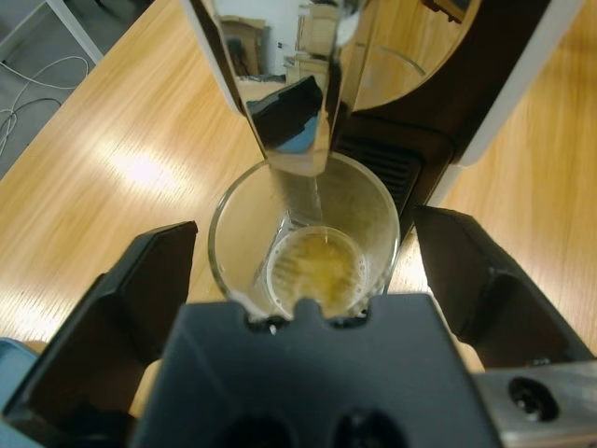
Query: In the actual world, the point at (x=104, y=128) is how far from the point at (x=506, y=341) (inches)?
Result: approx. 14.8 inches
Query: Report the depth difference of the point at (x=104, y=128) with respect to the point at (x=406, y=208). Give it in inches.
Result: approx. 6.1 inches
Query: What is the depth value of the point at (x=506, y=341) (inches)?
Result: approx. 2.9 inches
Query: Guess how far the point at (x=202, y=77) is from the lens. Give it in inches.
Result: approx. 11.9 inches
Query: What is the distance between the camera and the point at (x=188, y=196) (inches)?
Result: approx. 9.7 inches
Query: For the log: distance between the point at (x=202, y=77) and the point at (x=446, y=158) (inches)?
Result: approx. 11.8 inches
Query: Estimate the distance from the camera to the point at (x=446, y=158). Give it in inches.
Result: approx. 3.9 inches
